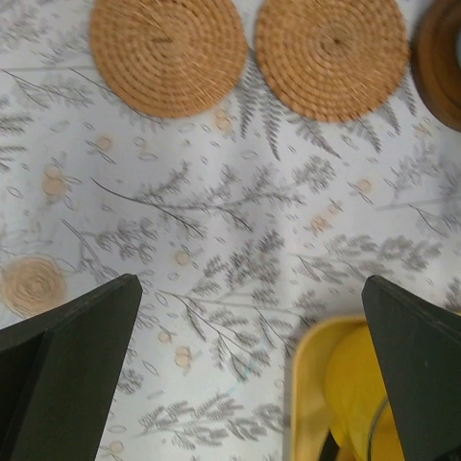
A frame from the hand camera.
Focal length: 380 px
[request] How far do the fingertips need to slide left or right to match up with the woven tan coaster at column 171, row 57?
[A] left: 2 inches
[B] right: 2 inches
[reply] [A] left: 2 inches
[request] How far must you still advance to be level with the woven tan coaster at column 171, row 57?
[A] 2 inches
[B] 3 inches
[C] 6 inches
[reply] [C] 6 inches
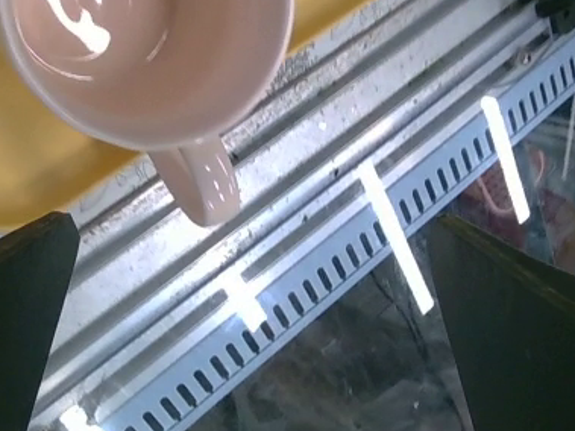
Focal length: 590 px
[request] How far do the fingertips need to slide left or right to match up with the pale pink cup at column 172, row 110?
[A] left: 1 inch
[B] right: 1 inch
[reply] [A] left: 1 inch
